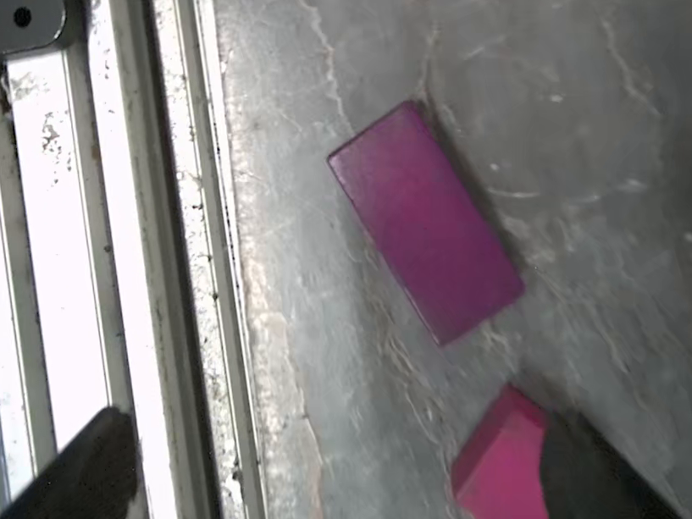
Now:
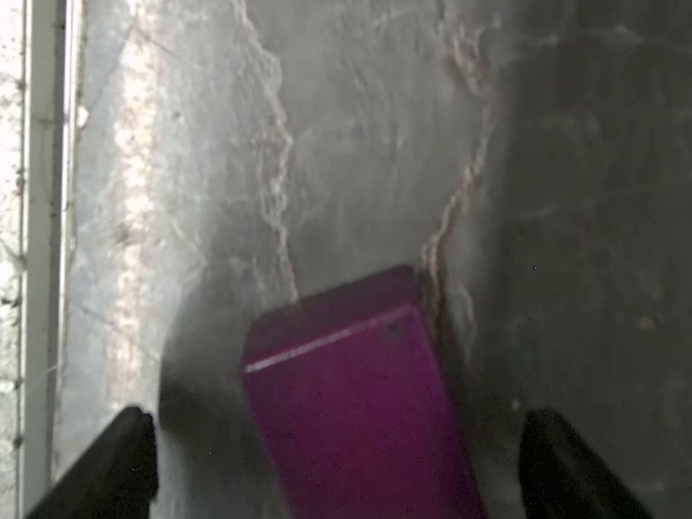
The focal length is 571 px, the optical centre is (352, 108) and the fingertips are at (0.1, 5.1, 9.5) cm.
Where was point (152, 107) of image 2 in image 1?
[257, 52]
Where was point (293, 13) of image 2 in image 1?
out of view
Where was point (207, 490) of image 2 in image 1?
[329, 265]
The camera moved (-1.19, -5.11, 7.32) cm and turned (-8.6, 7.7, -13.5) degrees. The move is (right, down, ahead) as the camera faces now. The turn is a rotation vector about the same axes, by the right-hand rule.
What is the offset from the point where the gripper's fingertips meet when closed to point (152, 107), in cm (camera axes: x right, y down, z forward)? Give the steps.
Same point in image 1: (257, 52)
Lens distortion: small
With the camera's turn undone = (257, 52) rotated by (8.6, -7.7, 13.5) degrees = (200, -71)
Parallax in y = -71 - 107 = -178 px
Pixels from centre = -71 - 108 = -179 px
Depth = (focal length * move down - pixels from centre * move ahead) / parallax = (571 * (-5.11) - (-179) * 7.32) / (-178) = (-2917.81 - (-1310.28)) / (-178) = -1607.53 / (-178) = 9.0 cm
Right of the camera = (x - centre x) * depth / focal length = (152 - 352) * 9.0 / 571 = -3.2 cm
Down from the camera = (y - centre y) * depth / focal length = (107 - 108) * 9.0 / 571 = 0.0 cm
From the fingertips = (right, down, depth) - fingertips = (-3.2, 0.0, 9.0) - (0.1, 5.1, 9.5) = (-3.3, -5.1, -0.5) cm
Between the fingers? no
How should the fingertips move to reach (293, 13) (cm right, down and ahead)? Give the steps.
Same point in image 1: out of view, so can't triangulate
Depth ~ 9.2 cm
Right of the camera = (x - centre x) * depth / focal length = (293 - 352) * 9.2 / 571 = -1.0 cm
Down from the camera = (y - centre y) * depth / focal length = (13 - 108) * 9.2 / 571 = -1.5 cm
From the fingertips = (right, down, depth) - fingertips = (-1.0, -1.5, 9.2) - (0.1, 5.1, 9.5) = (-1.1, -6.6, -0.3) cm
Between the fingers? no
